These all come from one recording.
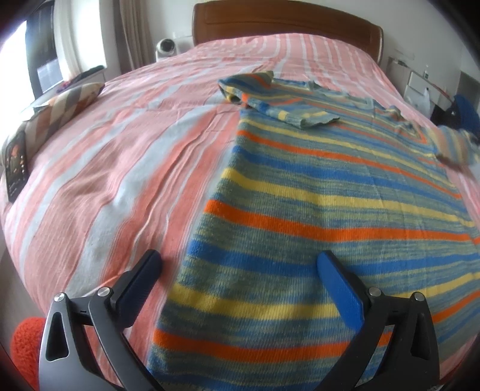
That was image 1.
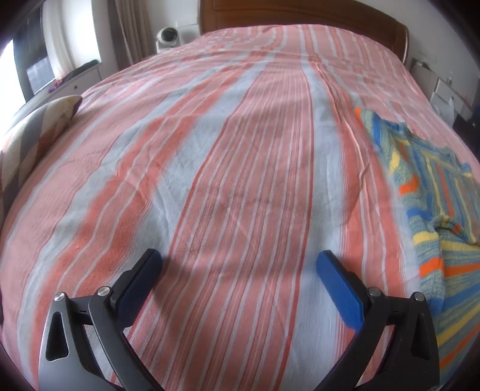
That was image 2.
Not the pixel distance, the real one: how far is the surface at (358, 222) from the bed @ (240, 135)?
About 0.12 metres.
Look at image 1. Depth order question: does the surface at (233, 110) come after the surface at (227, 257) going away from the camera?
Yes.
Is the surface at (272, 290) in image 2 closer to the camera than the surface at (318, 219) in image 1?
Yes.
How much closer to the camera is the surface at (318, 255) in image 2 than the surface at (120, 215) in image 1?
0.03 metres.
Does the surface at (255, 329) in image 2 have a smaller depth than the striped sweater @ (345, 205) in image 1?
Yes.
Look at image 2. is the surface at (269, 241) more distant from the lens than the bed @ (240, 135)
No.
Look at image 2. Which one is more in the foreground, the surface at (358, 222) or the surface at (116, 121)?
The surface at (358, 222).
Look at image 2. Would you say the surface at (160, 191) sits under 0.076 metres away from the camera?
No.
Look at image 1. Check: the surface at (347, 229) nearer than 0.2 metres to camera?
Yes.
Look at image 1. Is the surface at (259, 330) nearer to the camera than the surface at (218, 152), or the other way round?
The surface at (259, 330).
